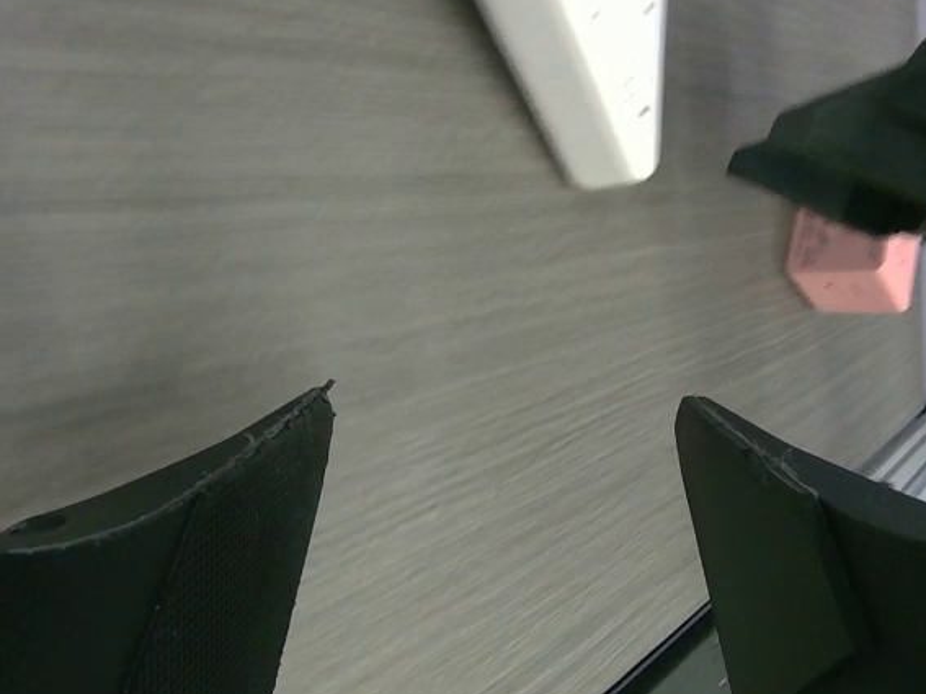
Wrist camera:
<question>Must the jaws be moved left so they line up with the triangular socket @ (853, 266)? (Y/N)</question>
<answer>N.</answer>
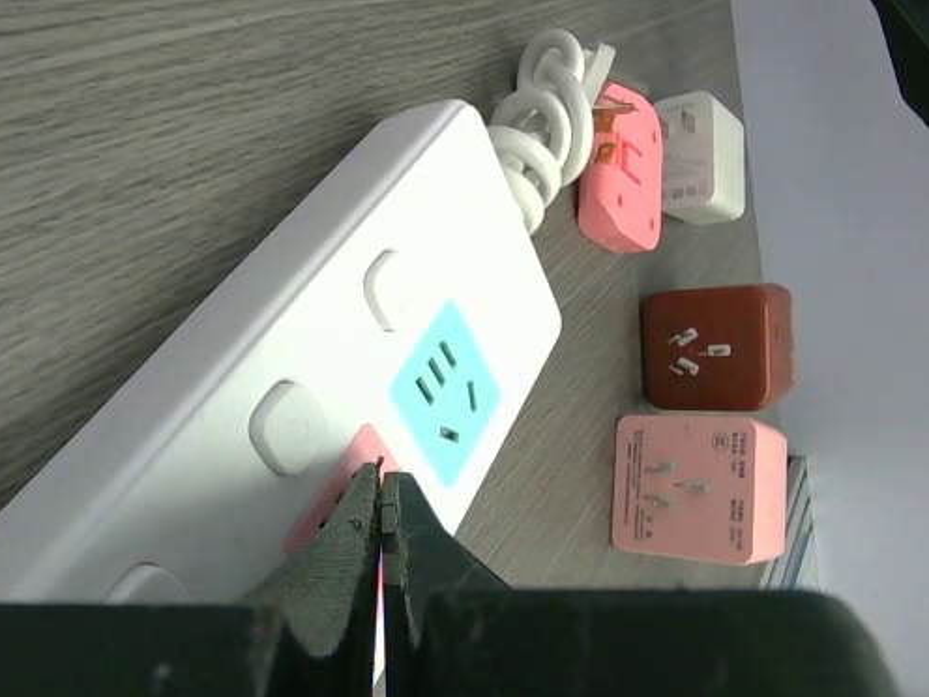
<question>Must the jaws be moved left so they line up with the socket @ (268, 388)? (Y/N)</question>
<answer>Y.</answer>
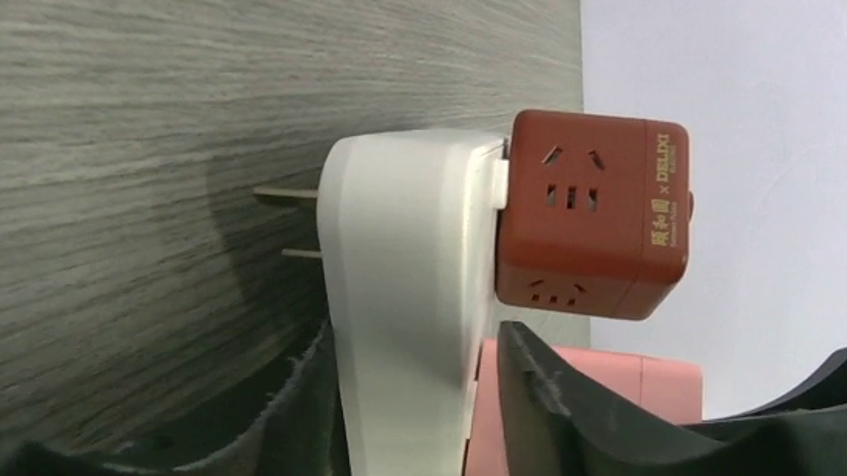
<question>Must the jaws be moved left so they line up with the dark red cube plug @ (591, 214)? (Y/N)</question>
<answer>N.</answer>
